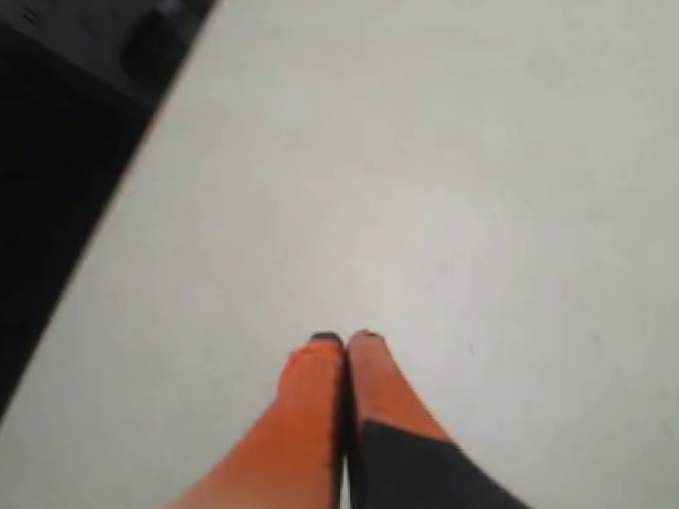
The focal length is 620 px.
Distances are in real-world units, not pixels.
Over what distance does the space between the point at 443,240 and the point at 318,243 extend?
6.6cm

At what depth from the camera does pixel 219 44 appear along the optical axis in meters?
0.400

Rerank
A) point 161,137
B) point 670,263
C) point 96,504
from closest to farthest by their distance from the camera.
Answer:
point 670,263
point 96,504
point 161,137

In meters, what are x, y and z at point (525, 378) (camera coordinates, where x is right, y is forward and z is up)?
(0.072, 0.245, -0.048)

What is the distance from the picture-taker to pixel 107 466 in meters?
0.331

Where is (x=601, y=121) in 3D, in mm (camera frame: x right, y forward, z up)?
(113, 264, 57)

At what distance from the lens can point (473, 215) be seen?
0.277 metres

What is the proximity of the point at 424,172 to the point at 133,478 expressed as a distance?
21.0 centimetres

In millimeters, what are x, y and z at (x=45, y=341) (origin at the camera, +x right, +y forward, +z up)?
(-179, 385, -52)

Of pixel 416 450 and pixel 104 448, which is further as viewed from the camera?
pixel 104 448

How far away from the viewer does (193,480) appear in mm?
304

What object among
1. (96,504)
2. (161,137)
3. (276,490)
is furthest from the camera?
(161,137)

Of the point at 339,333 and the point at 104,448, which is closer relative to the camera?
the point at 339,333

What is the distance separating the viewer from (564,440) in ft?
0.764

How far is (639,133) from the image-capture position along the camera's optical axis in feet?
0.837

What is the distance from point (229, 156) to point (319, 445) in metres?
0.299

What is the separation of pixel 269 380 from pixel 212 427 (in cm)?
3.7

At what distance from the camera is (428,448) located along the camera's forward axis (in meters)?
0.080

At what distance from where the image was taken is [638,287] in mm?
237

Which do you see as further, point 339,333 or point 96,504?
point 96,504

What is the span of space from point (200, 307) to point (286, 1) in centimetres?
19.9

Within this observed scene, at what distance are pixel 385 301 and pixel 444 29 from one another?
0.149 m

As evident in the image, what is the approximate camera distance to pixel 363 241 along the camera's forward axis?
0.299 m
